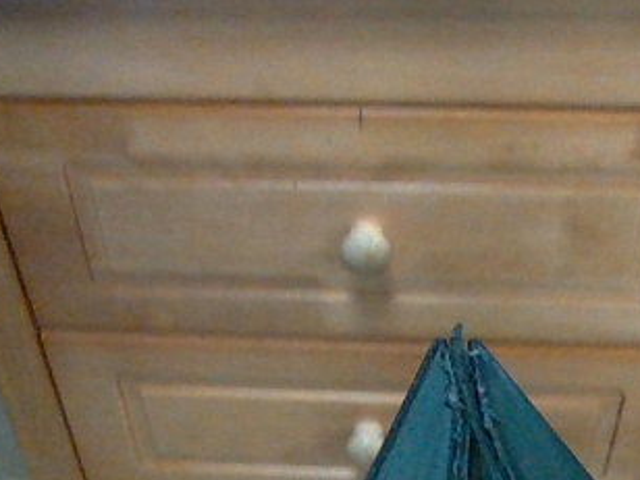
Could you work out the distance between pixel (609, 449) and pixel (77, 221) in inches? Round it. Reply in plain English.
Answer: Taking depth into account, pixel (609, 449) and pixel (77, 221) are 13in apart.
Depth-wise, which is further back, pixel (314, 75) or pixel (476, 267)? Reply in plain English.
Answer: Of pixel (314, 75) and pixel (476, 267), the one farther from the camera is pixel (476, 267).
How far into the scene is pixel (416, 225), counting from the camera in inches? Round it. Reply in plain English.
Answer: Pixel (416, 225) has a depth from the camera of 16in.
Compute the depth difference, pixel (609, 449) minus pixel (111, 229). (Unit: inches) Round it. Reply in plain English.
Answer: In this image, pixel (609, 449) is behind pixel (111, 229) by roughly 3in.
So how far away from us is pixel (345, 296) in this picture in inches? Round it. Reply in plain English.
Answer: Measured from the camera, pixel (345, 296) is 17in away.
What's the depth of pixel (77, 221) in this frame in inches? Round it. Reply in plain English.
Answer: The camera sees pixel (77, 221) at a depth of 17in.
